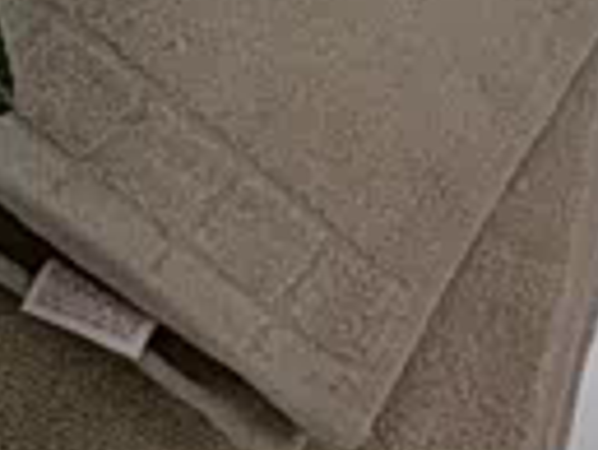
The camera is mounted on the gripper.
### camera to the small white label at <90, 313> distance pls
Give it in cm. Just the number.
22

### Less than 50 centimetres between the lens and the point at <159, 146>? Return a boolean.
true

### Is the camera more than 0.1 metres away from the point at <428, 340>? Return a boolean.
true

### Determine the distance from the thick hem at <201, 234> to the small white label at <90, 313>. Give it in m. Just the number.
0.03

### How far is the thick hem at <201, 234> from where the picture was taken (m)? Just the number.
0.24

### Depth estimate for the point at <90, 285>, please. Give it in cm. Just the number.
23

